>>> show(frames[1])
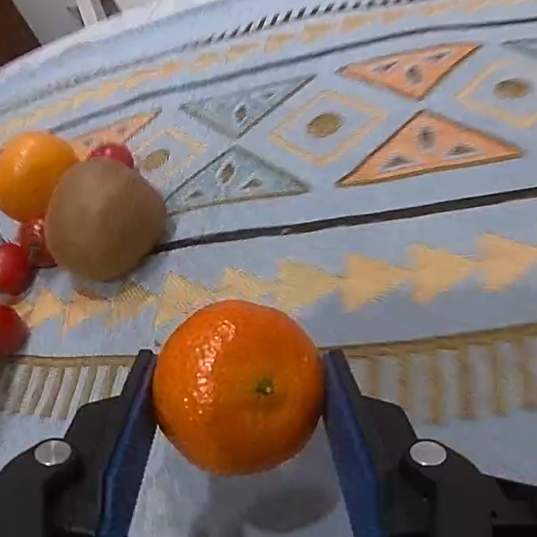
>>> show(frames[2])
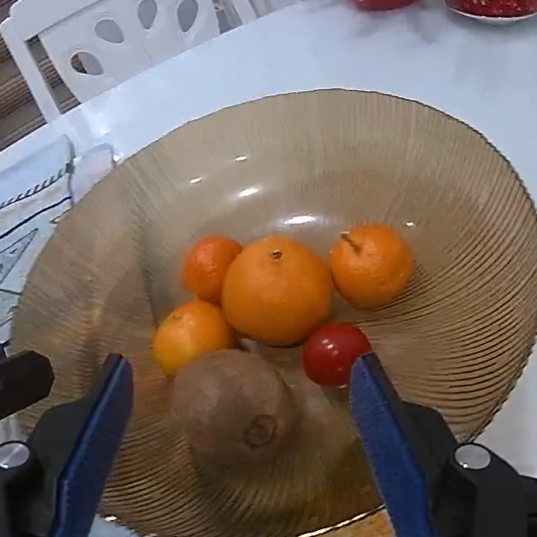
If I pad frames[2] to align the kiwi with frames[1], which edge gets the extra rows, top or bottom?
bottom
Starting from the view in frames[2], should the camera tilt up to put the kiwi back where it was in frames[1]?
no
